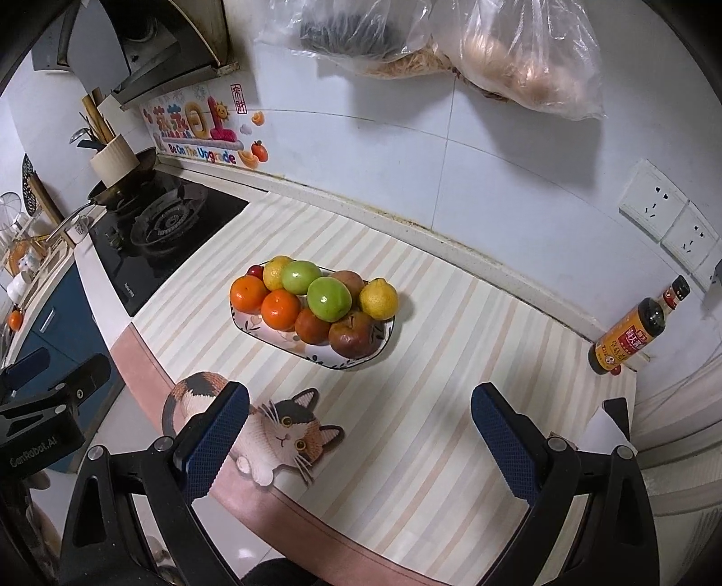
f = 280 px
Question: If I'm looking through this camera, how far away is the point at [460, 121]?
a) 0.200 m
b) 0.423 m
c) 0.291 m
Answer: c

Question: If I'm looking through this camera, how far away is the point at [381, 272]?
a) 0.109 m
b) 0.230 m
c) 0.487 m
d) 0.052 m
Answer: c

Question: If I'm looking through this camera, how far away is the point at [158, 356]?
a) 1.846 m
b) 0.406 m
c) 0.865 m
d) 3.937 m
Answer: b

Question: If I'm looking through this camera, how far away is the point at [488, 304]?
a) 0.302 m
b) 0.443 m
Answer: b

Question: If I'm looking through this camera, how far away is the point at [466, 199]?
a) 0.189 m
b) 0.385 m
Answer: b

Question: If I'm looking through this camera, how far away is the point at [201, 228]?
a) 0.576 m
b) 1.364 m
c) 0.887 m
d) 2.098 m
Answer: a

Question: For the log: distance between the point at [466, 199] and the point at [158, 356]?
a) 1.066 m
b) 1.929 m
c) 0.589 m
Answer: c

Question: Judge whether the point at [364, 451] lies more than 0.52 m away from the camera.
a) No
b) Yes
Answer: a

